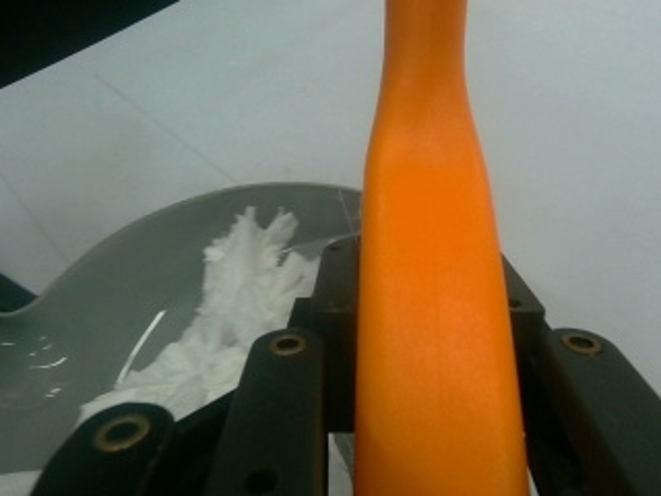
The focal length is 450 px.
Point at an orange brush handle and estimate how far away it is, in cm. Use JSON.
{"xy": [438, 424], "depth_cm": 6.5}
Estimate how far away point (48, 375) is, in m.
0.17
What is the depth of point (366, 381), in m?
0.07
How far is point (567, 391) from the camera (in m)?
0.06
